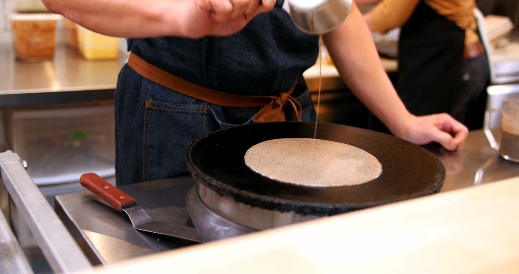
the plastic storage container located at 65,142 real width - 0.28 metres
the orange food container located at 33,35 measured width - 0.13 metres
the black crepe griddle located at 297,199 camera depth - 1.06 metres
